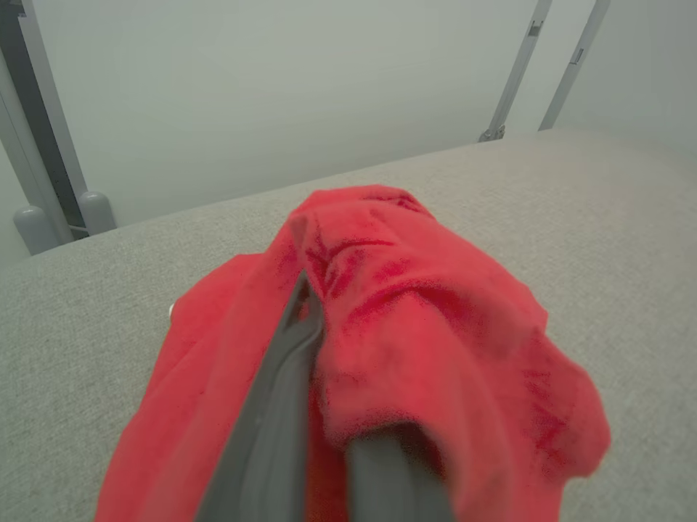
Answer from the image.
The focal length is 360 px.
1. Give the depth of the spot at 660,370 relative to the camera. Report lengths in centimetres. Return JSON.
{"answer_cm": 21.2}
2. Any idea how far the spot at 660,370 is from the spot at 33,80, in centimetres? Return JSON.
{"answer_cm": 63.7}
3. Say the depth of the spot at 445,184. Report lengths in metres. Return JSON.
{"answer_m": 0.395}
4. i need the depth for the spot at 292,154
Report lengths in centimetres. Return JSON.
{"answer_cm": 67.1}
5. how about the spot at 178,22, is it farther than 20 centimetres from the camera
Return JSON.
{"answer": true}
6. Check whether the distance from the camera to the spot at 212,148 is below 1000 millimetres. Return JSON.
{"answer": true}
